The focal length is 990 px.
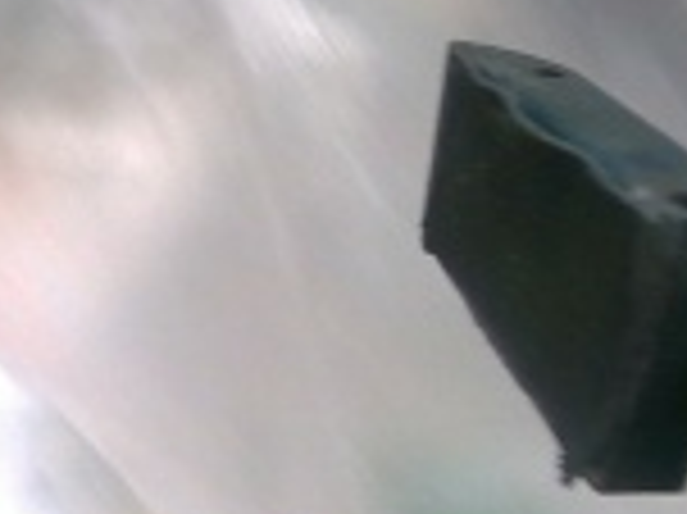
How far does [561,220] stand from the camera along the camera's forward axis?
9.7 cm

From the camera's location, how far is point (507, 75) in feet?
0.36

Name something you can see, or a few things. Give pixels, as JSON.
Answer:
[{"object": "plastic bag", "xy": [334, 93]}]

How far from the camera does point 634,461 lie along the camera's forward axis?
0.09m

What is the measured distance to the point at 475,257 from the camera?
4.49 inches
